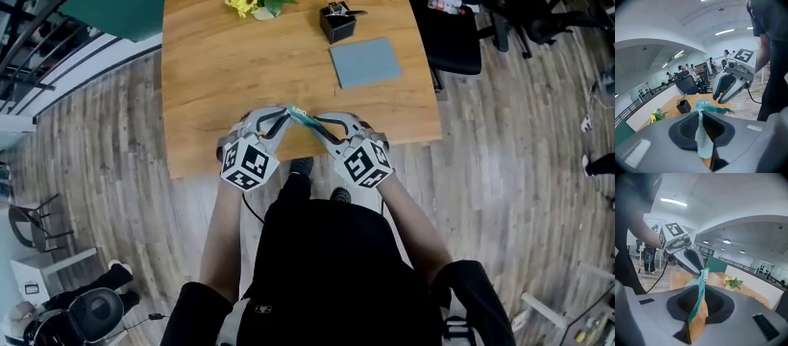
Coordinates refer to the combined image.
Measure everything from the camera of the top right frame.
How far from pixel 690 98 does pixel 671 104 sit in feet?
1.111

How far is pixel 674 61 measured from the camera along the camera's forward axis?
16.074 ft

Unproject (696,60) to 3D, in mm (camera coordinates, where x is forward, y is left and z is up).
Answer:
(4565, 469, 2556)

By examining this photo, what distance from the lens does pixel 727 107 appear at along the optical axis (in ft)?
1.264

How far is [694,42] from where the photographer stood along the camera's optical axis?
2287 millimetres

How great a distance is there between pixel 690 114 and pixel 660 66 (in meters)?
6.829

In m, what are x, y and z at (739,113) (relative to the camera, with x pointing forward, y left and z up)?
(0.902, -0.854, -0.608)

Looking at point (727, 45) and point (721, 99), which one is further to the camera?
point (727, 45)

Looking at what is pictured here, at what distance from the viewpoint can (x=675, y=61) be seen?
4.877m

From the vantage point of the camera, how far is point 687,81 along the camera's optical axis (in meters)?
1.261

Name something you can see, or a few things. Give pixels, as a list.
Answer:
- pale fabric (703, 135)

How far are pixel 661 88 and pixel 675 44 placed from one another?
296.7cm

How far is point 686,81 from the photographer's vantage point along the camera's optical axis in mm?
1262

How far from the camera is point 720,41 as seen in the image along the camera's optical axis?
319.2cm

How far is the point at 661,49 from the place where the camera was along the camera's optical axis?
2.408m

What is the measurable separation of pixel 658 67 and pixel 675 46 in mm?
4896

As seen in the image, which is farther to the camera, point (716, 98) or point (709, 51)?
point (709, 51)

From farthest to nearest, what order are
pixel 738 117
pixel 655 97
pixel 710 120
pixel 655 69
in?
pixel 655 69, pixel 738 117, pixel 655 97, pixel 710 120
